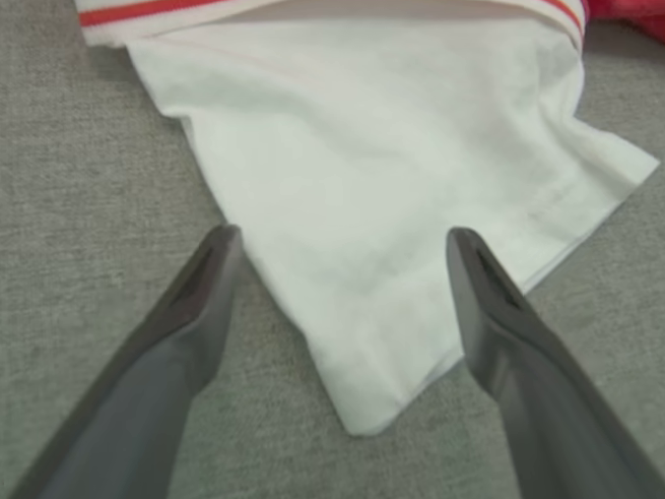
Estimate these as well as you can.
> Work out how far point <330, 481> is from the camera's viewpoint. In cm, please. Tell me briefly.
Approximately 10.7 centimetres.
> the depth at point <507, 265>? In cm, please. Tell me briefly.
Maybe 13.7 centimetres.
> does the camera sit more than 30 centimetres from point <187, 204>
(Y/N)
N
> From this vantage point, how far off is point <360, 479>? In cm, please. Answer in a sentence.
The camera is 10.9 centimetres from point <360, 479>.
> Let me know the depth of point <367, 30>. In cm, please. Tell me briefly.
Close to 14.2 centimetres.
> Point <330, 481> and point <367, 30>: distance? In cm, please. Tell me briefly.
Around 11.8 centimetres.
